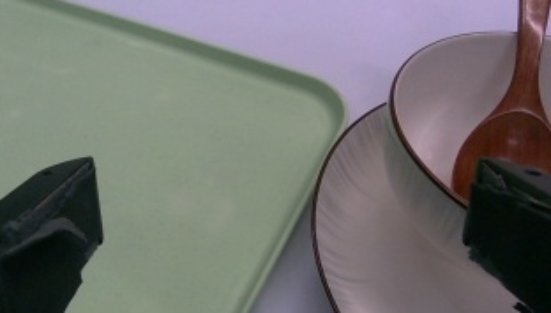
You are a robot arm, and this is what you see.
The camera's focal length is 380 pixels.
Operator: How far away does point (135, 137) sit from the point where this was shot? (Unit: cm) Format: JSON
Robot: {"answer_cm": 23.2}
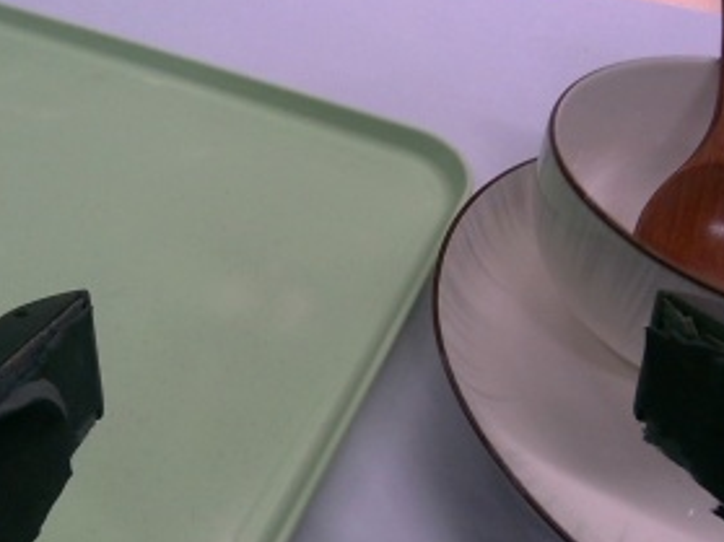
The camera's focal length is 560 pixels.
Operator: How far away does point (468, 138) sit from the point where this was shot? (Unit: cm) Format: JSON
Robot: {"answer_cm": 27.9}
